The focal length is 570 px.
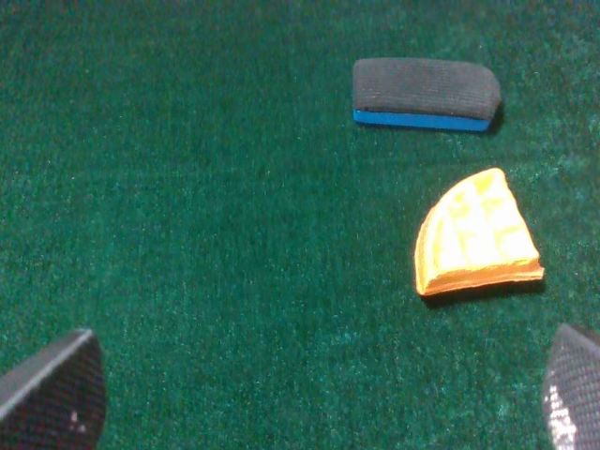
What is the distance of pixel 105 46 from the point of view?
1.802ft

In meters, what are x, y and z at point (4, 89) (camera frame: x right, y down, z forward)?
(-0.273, -0.126, 0.521)

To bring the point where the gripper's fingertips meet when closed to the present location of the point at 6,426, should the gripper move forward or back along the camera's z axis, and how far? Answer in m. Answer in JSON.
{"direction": "back", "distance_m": 0.027}

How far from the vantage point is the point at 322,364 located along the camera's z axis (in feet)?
1.24

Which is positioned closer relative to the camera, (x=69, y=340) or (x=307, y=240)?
(x=69, y=340)

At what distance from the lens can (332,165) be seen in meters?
0.47

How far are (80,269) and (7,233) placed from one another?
0.07 metres

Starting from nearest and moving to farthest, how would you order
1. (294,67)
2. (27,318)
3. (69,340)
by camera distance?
1. (69,340)
2. (27,318)
3. (294,67)

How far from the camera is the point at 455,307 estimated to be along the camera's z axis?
1.303ft

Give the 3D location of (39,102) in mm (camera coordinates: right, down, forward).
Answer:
(-236, -112, 511)

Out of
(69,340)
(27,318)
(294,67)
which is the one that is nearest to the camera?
(69,340)

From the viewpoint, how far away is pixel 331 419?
357 mm

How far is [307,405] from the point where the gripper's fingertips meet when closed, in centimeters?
25.2

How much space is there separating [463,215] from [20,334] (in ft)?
1.03

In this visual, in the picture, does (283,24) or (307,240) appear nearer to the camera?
(307,240)

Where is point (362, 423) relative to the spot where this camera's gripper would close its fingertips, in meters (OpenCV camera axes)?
(0.032, 0.091, 0.232)

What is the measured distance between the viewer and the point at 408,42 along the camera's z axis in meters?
0.55

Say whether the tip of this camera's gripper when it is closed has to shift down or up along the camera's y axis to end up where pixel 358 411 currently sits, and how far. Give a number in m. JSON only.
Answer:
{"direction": "down", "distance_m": 0.085}

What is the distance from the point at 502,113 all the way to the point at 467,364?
231mm

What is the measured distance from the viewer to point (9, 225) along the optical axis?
1.446 feet

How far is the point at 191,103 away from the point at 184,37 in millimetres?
88

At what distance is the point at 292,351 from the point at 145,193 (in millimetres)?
178

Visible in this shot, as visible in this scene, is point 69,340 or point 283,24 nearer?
point 69,340

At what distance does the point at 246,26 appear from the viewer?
1.847ft

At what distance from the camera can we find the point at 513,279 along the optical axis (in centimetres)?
38.9

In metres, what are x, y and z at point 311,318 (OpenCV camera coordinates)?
(0.004, 0.062, 0.394)

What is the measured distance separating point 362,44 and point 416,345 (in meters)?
0.30
